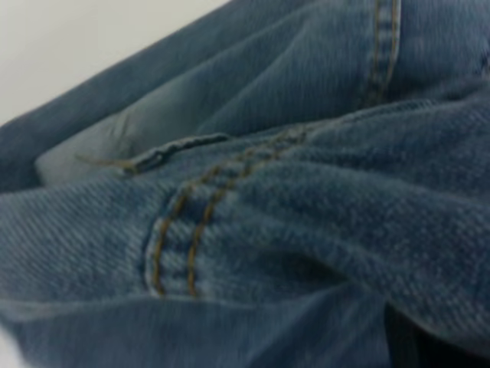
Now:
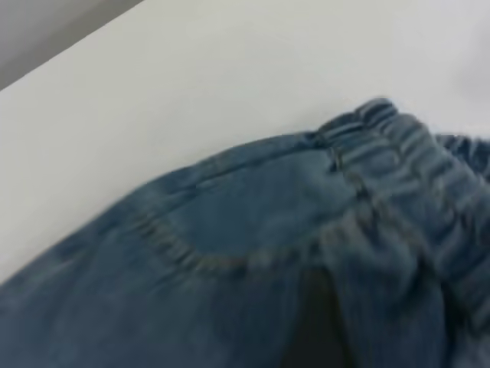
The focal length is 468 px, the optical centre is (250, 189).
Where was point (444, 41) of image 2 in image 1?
out of view
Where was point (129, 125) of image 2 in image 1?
out of view
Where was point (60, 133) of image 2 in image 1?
out of view
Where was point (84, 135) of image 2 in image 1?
out of view
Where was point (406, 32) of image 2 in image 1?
out of view
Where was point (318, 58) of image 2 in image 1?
out of view
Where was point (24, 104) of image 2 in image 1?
out of view
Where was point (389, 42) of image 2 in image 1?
out of view
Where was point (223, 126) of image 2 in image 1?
out of view
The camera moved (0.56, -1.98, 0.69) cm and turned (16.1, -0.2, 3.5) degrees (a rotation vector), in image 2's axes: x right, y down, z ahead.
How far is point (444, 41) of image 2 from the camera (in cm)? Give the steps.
Match in image 1: out of view, so can't triangulate
Estimated depth: about 45.2 cm
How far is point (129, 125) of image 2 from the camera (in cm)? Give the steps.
Match in image 1: out of view, so can't triangulate
Estimated depth: about 39.5 cm
